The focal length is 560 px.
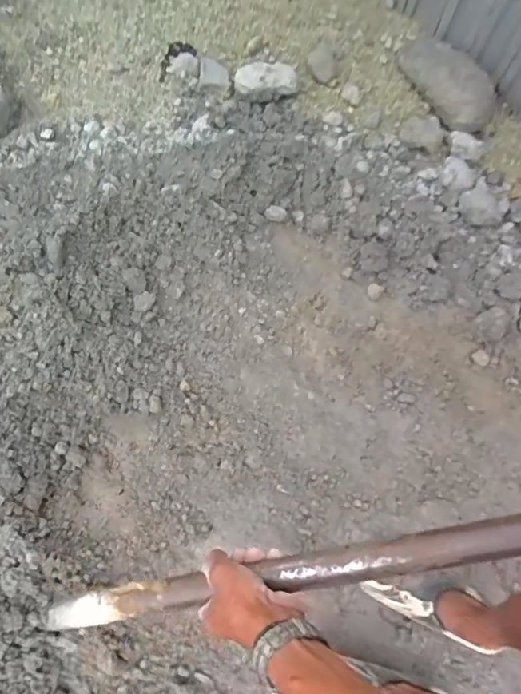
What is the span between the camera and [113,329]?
42.69 inches

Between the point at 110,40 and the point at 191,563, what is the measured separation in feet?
3.906

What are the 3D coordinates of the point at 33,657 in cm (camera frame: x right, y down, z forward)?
(-24.9, 34.1, 58.2)

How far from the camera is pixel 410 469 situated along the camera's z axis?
1104 mm

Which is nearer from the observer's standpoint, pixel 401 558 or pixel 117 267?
pixel 401 558

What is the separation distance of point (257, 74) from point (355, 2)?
1.182ft

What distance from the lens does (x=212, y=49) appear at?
1350mm

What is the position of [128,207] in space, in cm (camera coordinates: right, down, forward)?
(-27.7, -29.0, 116.3)

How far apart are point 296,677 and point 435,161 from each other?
1.151 m

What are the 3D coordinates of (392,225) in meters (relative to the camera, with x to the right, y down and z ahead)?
(0.273, -0.252, 1.204)

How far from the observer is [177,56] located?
1.329 m

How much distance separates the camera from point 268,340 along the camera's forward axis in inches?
45.33

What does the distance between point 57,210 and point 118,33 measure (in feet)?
1.579

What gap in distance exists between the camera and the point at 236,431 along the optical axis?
1.092 meters

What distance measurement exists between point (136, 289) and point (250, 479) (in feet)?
1.473

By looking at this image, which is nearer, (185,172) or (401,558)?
(401,558)

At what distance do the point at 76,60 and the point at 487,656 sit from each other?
4.966ft

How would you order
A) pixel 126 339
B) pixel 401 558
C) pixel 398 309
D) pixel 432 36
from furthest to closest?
pixel 432 36 > pixel 398 309 > pixel 126 339 > pixel 401 558

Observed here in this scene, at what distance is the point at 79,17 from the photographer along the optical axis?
1367 mm

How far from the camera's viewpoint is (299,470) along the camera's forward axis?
1.084m

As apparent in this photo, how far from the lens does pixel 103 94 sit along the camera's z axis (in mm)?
1284

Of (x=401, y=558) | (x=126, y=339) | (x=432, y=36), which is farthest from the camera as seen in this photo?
(x=432, y=36)

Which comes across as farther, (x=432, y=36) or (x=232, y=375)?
(x=432, y=36)
